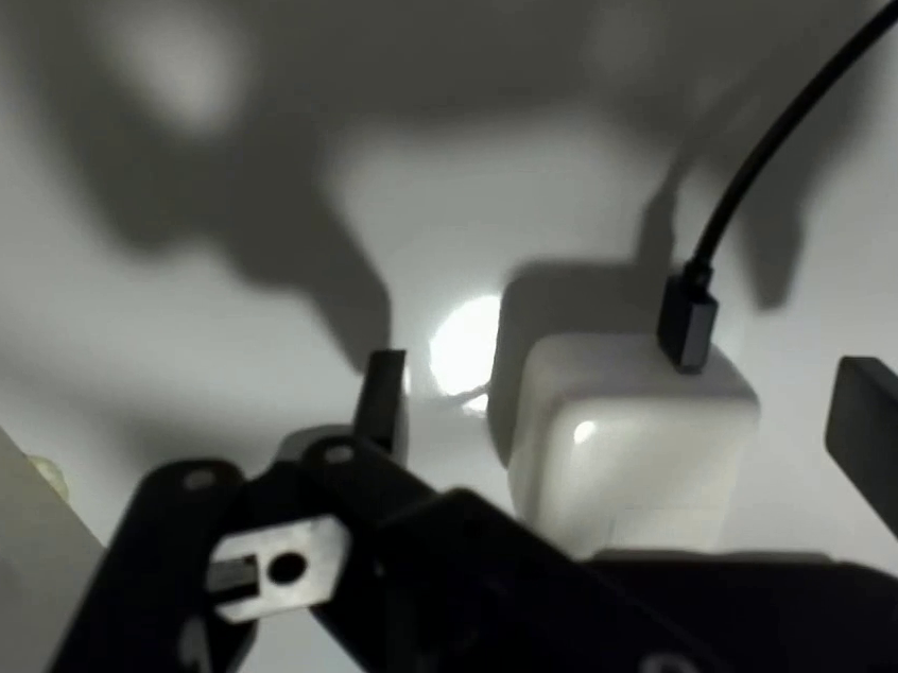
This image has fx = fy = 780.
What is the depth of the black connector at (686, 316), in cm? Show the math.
True size ~ 2.0 cm
Edges: (678, 370), (694, 273)
Apparent size = sqrt((694 - 678)**2 + (370 - 273)**2) = 98 px
Depth = focal length * true size / apparent size = 780 * 2.0 / 98 = 15.9 cm
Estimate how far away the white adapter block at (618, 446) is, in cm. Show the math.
True size ~ 4.4 cm
Edges: (515, 431), (739, 465)
Apparent size = sqrt((739 - 515)**2 + (465 - 431)**2) = 227 px
Depth = focal length * true size / apparent size = 780 * 4.4 / 227 = 15.1 cm
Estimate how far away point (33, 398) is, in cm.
16.2
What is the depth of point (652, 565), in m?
0.095
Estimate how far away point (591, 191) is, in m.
0.157
